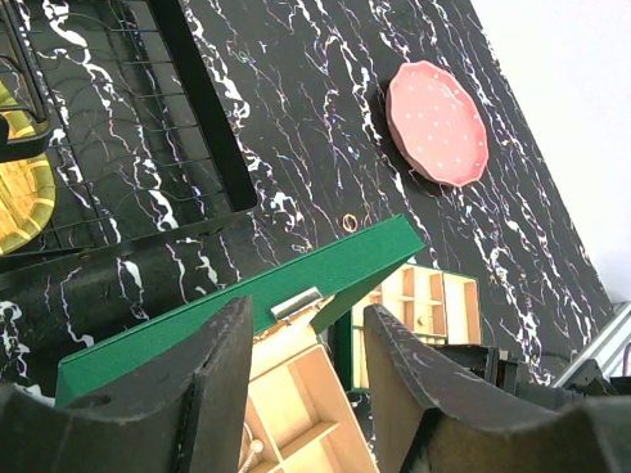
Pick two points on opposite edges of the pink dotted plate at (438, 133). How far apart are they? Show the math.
Actual size ≈ 19.3 cm
Edge pixels: (405, 63), (465, 183)
Size in the image = √((465 − 405)² + (183 − 63)²) = 134 px
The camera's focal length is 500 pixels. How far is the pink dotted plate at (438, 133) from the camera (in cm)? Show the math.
Depth = focal length × actual size / size in the image = 500 × 19.3 / 134 = 72.0 cm
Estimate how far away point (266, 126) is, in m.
0.58
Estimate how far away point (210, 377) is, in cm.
8.6
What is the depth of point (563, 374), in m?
0.77
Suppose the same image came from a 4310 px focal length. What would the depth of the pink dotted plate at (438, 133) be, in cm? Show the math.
Depth = focal length × actual size / size in the image = 4310 × 19.3 / 134 = 620.8 cm
